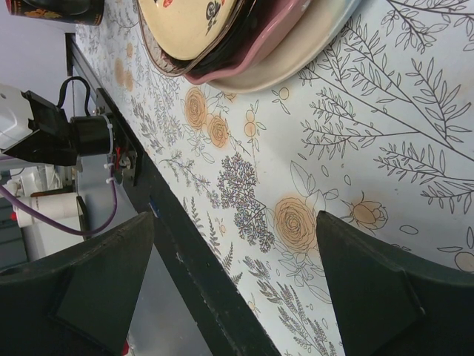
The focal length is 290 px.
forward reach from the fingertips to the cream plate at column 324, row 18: 8 cm
